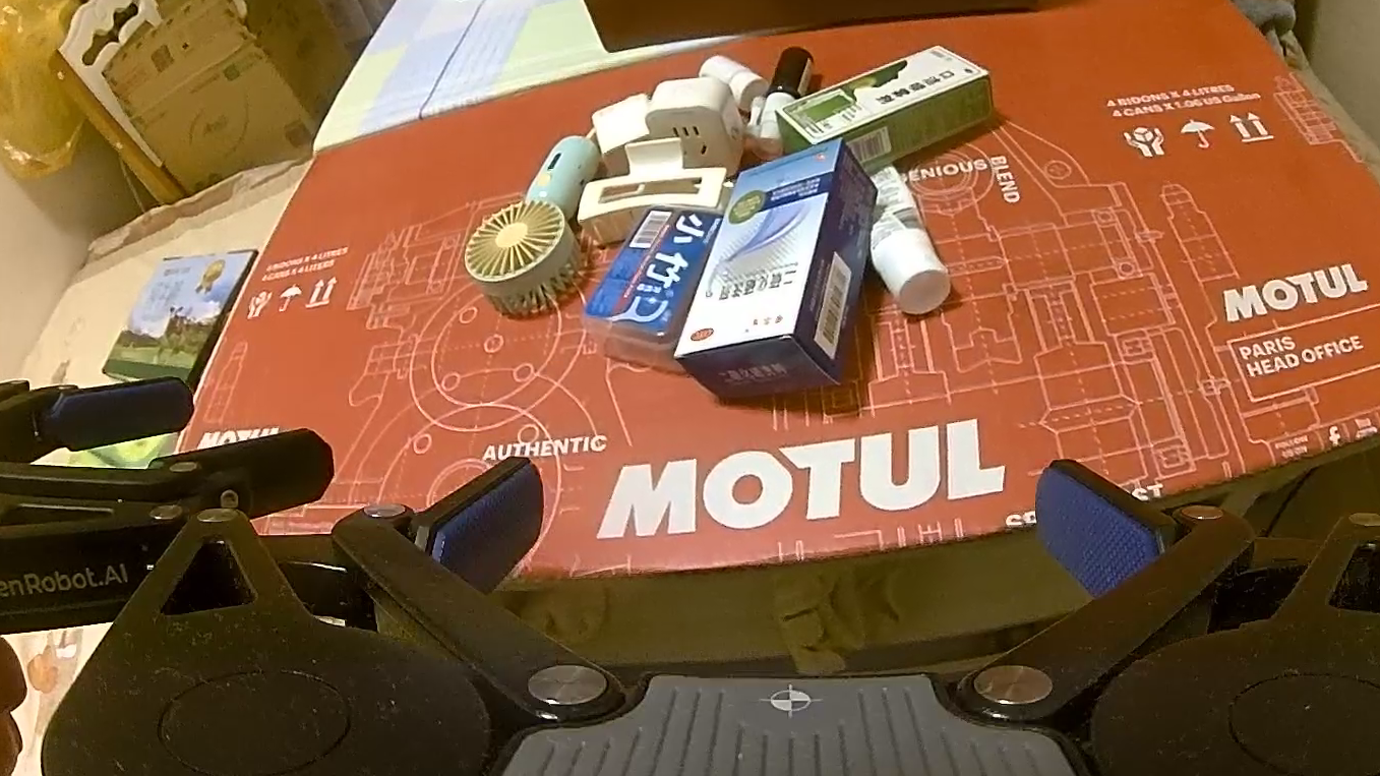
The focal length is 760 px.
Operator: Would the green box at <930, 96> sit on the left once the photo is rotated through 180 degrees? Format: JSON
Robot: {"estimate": "yes"}
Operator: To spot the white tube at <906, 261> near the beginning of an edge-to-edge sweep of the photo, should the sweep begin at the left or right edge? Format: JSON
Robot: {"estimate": "right"}
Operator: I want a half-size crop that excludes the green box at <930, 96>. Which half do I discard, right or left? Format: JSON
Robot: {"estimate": "right"}
